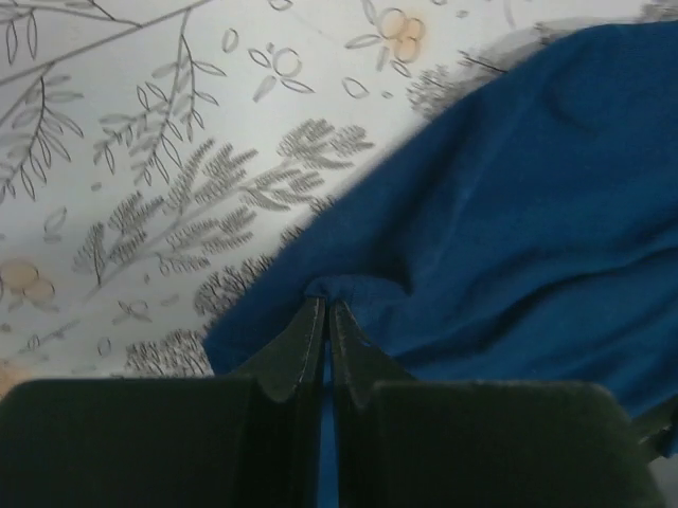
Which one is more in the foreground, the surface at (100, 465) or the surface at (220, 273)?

The surface at (100, 465).

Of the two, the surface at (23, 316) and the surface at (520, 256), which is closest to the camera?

The surface at (23, 316).

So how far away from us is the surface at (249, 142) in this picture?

Roughly 13.1 cm.

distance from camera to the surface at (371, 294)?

Roughly 15.6 cm.

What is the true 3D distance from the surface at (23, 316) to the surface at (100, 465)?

Roughly 13.2 cm.

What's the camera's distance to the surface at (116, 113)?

Roughly 11.6 cm.

